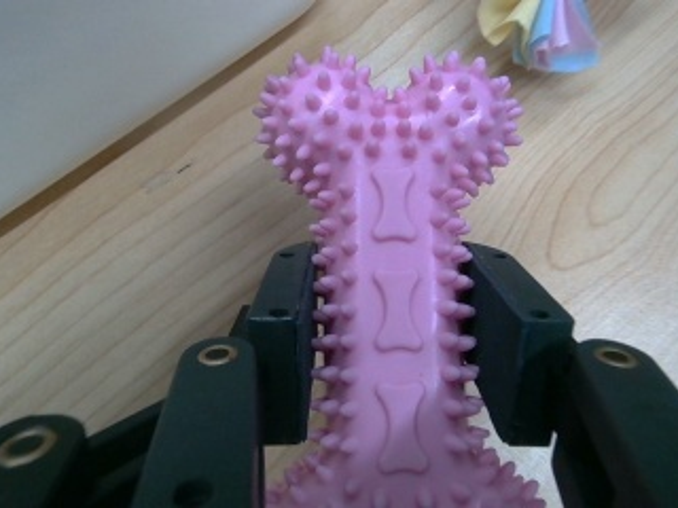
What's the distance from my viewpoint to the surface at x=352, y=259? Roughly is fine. 87 millimetres.
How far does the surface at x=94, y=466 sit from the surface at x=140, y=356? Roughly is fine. 75 millimetres.
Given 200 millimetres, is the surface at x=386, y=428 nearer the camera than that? Yes.
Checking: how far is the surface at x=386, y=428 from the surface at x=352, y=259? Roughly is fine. 31 millimetres.
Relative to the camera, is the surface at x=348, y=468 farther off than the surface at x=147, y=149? No.
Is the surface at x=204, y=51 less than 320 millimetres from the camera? Yes.
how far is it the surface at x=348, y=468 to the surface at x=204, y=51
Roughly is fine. 128 millimetres.
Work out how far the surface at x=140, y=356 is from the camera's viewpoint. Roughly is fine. 132 millimetres.
